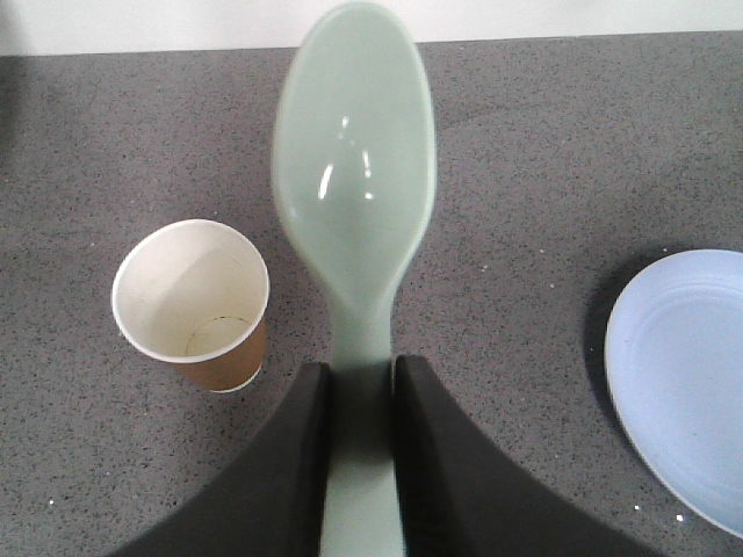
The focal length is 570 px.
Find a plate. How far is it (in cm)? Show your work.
Pixel: (675, 331)
Edge pixels: (673, 255), (673, 492)
Apparent span = 492 - 255 = 237 px
Real span ≈ 18.5 cm
Distance from the camera = focal length * real span / apparent span = 570 * 18.5 / 237 = 44.5 cm
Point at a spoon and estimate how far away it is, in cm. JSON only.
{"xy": [354, 142], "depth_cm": 12.3}
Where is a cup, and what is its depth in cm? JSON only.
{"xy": [189, 295], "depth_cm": 40.7}
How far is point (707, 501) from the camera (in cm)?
40.1
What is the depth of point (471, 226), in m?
0.513
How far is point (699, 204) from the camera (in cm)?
53.8
